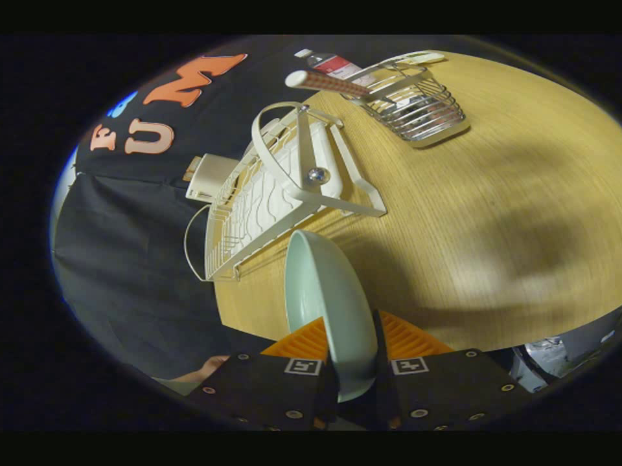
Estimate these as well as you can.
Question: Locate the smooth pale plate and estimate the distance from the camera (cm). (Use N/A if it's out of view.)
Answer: (x=326, y=298), 9 cm

